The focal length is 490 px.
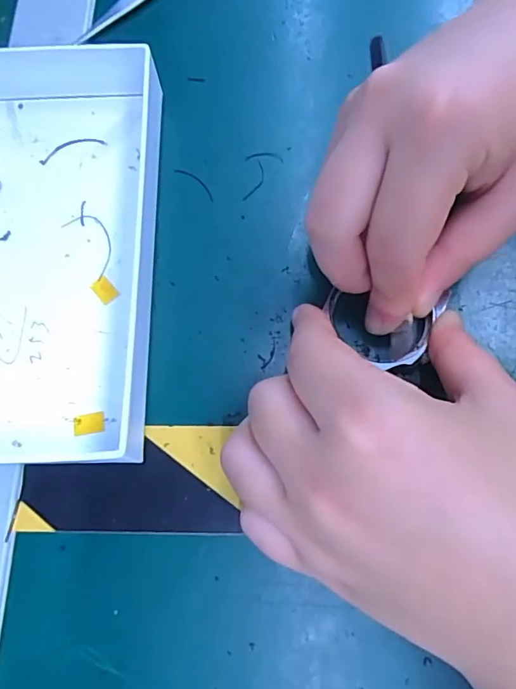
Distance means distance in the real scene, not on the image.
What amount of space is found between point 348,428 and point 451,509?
30 millimetres

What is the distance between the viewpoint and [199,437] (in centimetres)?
18.9

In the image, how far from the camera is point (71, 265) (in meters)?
0.209

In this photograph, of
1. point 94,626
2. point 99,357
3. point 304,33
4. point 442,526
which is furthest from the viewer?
point 304,33

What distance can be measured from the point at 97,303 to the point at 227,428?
0.246ft

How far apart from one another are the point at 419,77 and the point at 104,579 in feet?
0.638

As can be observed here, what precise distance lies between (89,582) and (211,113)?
0.683 feet

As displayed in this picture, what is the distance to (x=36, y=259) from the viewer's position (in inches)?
8.25

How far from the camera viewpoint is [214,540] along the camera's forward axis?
0.585ft

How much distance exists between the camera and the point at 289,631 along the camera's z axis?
0.168 m

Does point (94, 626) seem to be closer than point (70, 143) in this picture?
Yes

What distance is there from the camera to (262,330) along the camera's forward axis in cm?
20.2

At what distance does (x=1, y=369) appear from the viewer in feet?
0.642

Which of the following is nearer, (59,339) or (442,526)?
(442,526)

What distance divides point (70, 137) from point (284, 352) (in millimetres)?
142

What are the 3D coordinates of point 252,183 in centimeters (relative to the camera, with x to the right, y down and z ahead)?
(-0.2, -7.3, 22.3)

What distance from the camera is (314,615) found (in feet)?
0.557

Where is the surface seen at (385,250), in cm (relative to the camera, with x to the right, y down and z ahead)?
(4.1, -3.0, 15.9)

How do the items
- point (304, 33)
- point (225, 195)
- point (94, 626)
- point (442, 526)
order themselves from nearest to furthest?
point (442, 526)
point (94, 626)
point (225, 195)
point (304, 33)

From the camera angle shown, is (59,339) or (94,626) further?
(59,339)

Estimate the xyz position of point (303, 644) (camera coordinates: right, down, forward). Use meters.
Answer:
(0.015, 0.102, 0.167)

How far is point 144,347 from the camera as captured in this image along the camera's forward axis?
0.198 meters

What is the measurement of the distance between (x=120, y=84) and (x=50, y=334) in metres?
0.122
